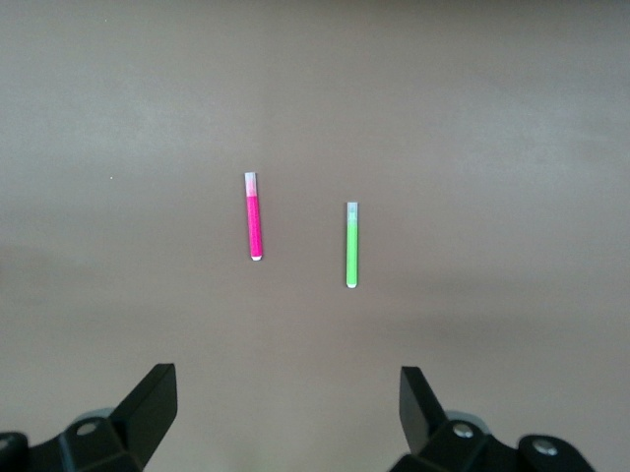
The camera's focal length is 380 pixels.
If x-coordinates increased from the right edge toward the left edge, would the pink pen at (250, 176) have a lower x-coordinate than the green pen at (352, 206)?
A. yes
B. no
B. no
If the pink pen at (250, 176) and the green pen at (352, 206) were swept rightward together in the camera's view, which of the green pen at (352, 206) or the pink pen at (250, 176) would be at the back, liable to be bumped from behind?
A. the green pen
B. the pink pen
B. the pink pen
